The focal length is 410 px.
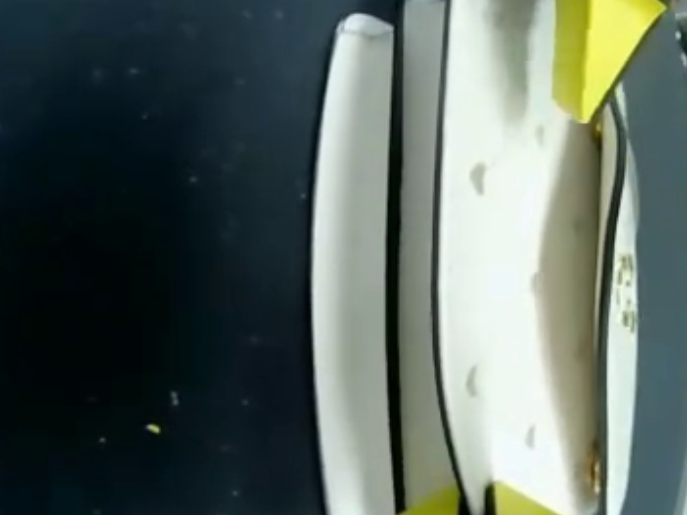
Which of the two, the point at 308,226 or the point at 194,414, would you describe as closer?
the point at 194,414

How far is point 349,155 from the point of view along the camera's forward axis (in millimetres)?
137

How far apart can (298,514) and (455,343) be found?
0.080 metres

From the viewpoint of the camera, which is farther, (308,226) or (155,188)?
(308,226)

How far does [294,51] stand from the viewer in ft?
0.433

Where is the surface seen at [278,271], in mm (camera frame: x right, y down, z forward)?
(-20, 4, 125)

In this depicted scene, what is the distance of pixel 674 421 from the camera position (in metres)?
0.305

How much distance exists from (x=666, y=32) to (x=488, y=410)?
0.634 m

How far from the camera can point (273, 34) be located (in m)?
0.128

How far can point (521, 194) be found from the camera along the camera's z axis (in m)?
0.109

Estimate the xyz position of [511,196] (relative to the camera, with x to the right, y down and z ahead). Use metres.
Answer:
(0.045, -0.018, 0.107)

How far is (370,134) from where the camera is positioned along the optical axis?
0.141m

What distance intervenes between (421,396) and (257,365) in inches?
1.93

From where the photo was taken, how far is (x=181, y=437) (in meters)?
0.104

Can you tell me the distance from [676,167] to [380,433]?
43.0 centimetres

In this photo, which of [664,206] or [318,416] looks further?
[664,206]

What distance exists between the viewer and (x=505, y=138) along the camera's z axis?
10.5 cm

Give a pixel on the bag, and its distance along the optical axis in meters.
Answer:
(517,271), 0.108 meters
